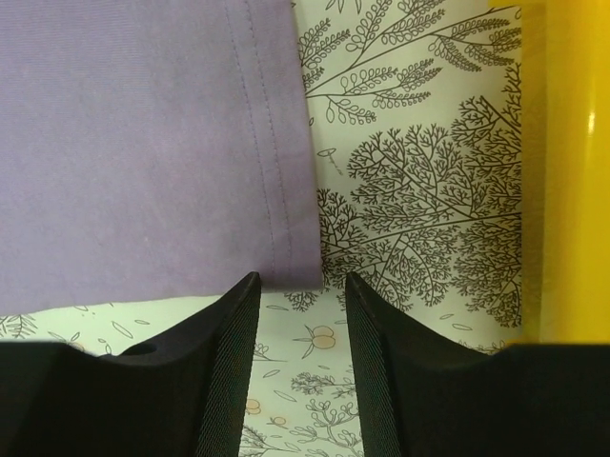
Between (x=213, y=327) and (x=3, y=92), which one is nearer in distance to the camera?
(x=213, y=327)

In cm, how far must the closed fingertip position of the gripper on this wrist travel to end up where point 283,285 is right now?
1.5

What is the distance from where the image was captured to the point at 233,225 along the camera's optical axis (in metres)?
0.149

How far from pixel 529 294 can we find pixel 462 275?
0.080 ft

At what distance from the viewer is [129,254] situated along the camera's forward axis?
16.1cm

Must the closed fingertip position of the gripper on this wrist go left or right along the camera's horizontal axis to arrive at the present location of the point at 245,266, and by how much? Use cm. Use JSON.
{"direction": "left", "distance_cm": 2.4}

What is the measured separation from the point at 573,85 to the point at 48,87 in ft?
0.499

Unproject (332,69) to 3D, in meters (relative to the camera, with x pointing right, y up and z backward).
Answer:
(0.009, 0.052, -0.119)

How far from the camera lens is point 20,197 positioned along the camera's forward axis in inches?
6.02

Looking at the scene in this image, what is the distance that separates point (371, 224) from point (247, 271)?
0.056 metres

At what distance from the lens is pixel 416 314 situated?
0.165 meters

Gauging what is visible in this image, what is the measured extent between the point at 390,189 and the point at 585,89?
0.079 m

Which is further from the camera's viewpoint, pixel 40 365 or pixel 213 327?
pixel 213 327

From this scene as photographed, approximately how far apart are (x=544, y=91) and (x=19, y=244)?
20.8 cm

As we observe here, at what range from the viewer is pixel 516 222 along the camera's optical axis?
13.8cm

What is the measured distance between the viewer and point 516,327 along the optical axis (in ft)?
0.535

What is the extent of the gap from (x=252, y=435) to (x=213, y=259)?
0.128 metres

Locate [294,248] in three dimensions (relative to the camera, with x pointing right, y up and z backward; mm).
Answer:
(-5, -6, -152)

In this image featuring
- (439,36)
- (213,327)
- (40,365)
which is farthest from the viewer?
(439,36)

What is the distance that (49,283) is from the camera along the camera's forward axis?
176 mm

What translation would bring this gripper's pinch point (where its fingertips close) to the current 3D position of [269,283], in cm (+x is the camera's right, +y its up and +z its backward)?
(-1.4, -0.3, -1.3)

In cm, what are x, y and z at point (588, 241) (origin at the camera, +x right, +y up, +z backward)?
(5.4, -0.2, -7.1)

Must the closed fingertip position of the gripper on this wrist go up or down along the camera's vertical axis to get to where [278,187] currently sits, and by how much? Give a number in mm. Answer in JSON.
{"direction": "up", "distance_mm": 36}

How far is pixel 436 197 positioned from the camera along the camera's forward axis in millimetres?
137

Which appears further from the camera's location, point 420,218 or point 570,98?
point 420,218

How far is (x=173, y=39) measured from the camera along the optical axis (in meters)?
0.117

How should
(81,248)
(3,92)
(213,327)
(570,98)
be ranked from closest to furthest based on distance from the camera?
(570,98)
(213,327)
(3,92)
(81,248)
